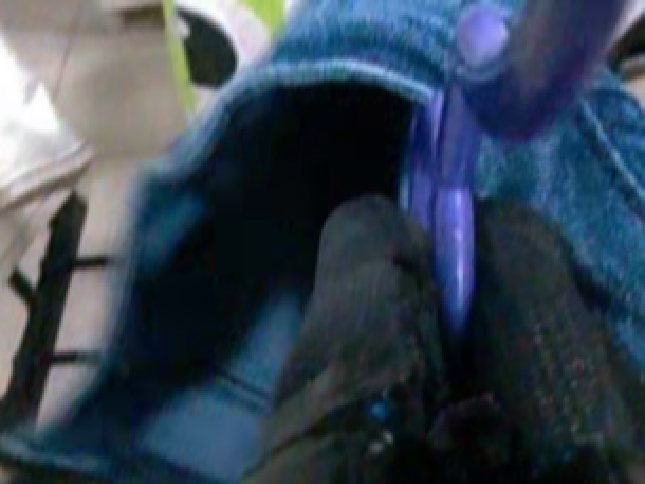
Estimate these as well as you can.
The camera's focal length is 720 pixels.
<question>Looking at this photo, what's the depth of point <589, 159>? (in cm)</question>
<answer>10.2</answer>
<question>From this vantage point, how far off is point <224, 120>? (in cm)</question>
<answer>11.0</answer>
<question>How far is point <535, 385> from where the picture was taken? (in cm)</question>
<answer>6.0</answer>
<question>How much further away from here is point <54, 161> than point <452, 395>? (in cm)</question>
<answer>44.1</answer>
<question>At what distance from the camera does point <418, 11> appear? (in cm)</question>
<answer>10.3</answer>
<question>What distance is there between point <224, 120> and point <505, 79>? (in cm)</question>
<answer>6.1</answer>
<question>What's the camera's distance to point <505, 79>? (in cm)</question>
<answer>5.6</answer>
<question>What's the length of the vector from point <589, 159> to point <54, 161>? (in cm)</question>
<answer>46.4</answer>
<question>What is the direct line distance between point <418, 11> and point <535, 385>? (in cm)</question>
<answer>6.3</answer>
